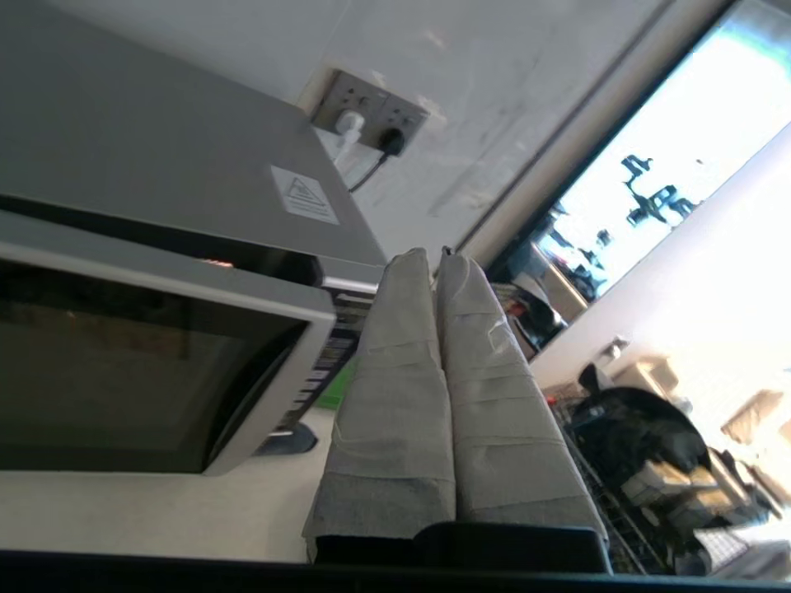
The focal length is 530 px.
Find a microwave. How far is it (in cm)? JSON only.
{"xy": [118, 256], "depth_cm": 35.2}
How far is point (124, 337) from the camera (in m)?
0.39
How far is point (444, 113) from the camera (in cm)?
79.2
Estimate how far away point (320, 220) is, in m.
0.52
